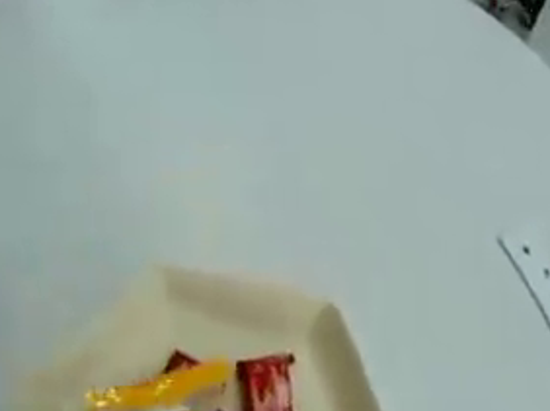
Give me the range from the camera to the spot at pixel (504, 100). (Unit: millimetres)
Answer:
560
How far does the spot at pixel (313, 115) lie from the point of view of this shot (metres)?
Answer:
0.419
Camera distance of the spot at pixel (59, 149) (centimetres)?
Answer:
33.2
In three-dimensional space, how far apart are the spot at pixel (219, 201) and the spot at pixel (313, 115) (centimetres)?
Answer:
15.3
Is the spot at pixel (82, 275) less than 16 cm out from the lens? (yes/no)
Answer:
No
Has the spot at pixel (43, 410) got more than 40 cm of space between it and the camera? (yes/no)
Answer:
No
